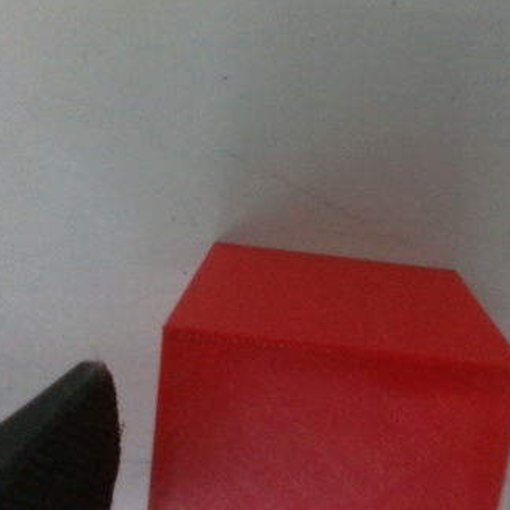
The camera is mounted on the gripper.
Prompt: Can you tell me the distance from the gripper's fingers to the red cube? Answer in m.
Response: Around 0.019 metres, I'd say.

